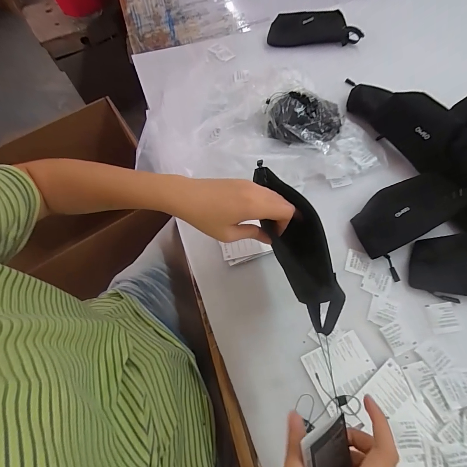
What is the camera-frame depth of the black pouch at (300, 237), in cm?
33.2
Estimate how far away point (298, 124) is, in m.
0.529
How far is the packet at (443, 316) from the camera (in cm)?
40.4
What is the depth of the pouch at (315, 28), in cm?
71.1
